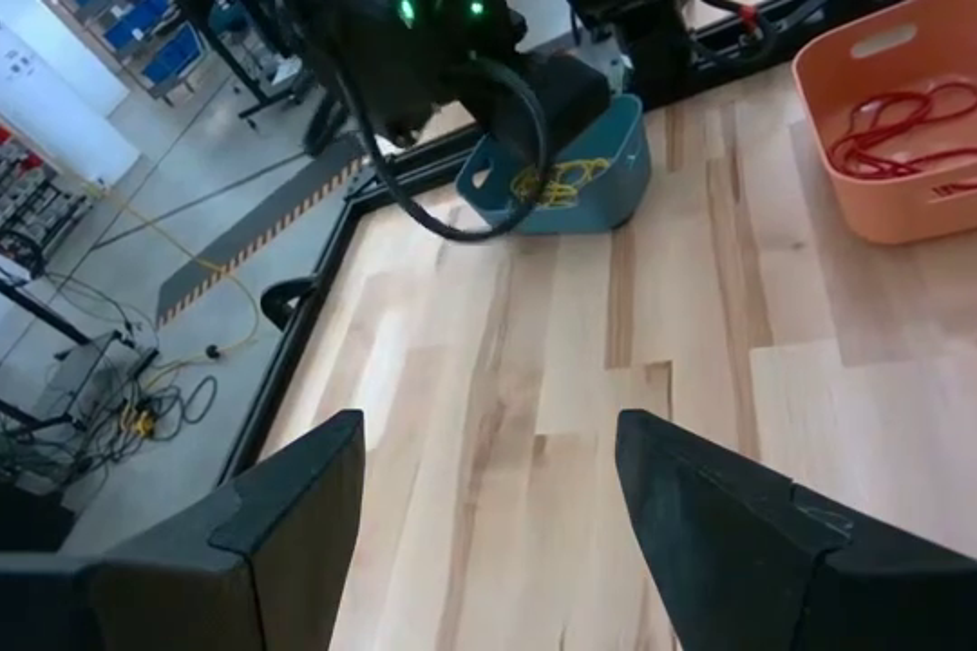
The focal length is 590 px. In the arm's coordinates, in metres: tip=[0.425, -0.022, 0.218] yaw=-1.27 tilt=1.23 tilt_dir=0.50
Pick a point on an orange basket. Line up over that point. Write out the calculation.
Orange basket: at (923, 183)
Where the gripper would land: below the image
Gap right in the image ≈ 0.174 m
Gap up in the image ≈ 0.193 m
Image right, in the arm's axes = (cos(yaw), sin(yaw)) = (cos(-1.27), sin(-1.27)) = (0.296, -0.955)
Image up, in the arm's axes = (-sin(yaw), cos(yaw)) = (0.955, 0.296)
Move = gap right × image right + gap up × image up = 0.174 × (0.296, -0.955) + 0.193 × (0.955, 0.296) = (0.236, -0.109) m
Target = tip + move = (0.425, -0.022) + (0.236, -0.109) = (0.661, -0.131) m
Distance to move = √(0.236² + (-0.109)²) = 0.260 m
Lined up before the move (within 0.02 m)? 0.260 ≥ 0.02, so no
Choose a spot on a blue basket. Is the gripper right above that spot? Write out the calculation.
Blue basket: at (592, 190)
Where the gripper would land: below the image
Gap right in the image ≈ 0.027 m
Gap up in the image ≈ 0.316 m
Image right, in the arm's axes = (cos(yaw), sin(yaw)) = (cos(-1.27), sin(-1.27)) = (0.296, -0.955)
Image up, in the arm's axes = (-sin(yaw), cos(yaw)) = (0.955, 0.296)
Move = gap right × image right + gap up × image up = 0.027 × (0.296, -0.955) + 0.316 × (0.955, 0.296) = (0.310, 0.068) m
Target = tip + move = (0.425, -0.022) + (0.310, 0.068) = (0.735, 0.046) m
Distance to move = √(0.310² + 0.068²) = 0.317 m
Lined up (within 0.02 m)? 0.317 ≥ 0.02, so no
